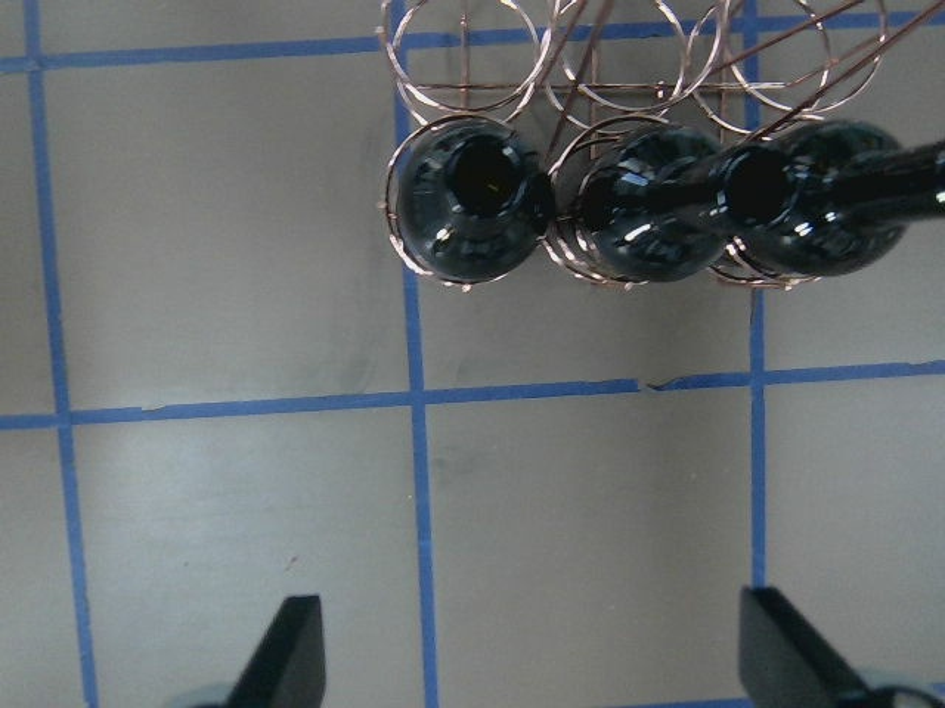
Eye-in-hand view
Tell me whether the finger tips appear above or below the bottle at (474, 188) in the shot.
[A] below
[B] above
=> [A] below
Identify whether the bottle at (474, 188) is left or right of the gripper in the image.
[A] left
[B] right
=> [A] left
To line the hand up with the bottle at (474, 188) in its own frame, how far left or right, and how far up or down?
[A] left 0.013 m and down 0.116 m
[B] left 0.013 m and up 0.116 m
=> [B] left 0.013 m and up 0.116 m
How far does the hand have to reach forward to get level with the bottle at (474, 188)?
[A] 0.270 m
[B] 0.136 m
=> [B] 0.136 m
